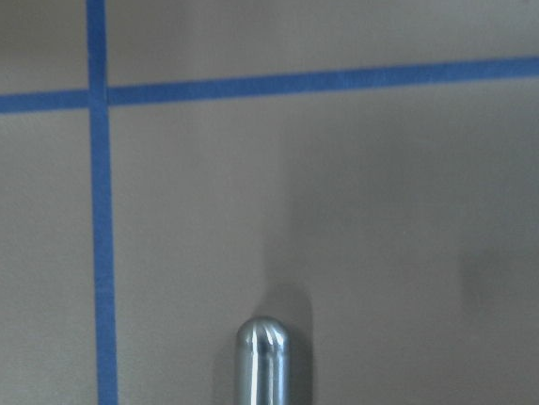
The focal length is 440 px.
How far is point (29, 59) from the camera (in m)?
0.22
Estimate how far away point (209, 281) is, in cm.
20.8
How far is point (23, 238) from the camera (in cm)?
21.6
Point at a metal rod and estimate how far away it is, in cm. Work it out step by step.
Pixel: (261, 339)
Edge pixels: (236, 360), (289, 360)
Span in pixels = 289 - 236 = 53 px
Actual span: about 2.4 cm
Distance = focal length * actual span / span in pixels = 440 * 2.4 / 53 = 19.9 cm
